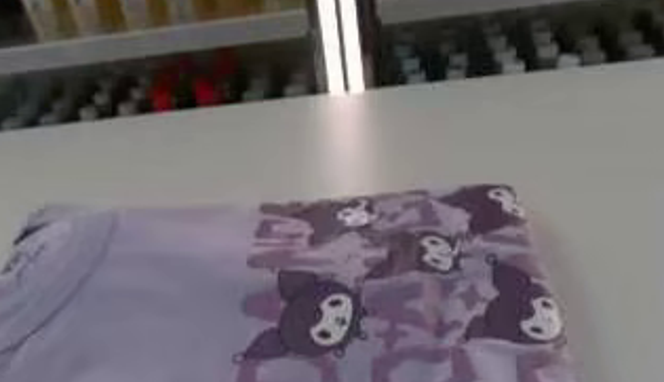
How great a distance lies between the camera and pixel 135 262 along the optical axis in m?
0.345

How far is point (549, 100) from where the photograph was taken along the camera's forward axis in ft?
1.647

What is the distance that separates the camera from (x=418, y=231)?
34.1 centimetres

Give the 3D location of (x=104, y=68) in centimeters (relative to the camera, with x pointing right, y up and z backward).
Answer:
(-43.3, 22.9, -135.0)

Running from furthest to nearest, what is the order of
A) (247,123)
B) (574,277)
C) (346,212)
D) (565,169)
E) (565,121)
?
1. (247,123)
2. (565,121)
3. (565,169)
4. (346,212)
5. (574,277)

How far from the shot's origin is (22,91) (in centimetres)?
135.3

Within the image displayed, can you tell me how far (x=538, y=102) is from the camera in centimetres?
50.1

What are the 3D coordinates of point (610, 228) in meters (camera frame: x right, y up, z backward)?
(0.143, -0.020, -0.360)

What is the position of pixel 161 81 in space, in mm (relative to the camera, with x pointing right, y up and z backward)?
(-289, 182, -1204)

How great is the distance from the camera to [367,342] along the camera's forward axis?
0.914 feet

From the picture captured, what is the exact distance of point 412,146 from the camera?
0.468m

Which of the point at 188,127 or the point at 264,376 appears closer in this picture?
the point at 264,376

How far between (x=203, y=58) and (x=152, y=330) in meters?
1.000

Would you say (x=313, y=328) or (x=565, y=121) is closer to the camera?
(x=313, y=328)

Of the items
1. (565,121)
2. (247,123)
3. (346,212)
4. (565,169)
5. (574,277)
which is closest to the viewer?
(574,277)

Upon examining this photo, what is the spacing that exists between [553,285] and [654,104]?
0.211 meters

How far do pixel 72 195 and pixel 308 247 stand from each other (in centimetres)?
21.0

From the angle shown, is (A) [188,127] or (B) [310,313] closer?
(B) [310,313]

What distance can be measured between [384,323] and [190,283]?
0.321 feet

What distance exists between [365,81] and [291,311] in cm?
73.8

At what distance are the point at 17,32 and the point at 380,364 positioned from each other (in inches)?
40.73

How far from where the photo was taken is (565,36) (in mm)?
1217

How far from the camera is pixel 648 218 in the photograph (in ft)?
1.199
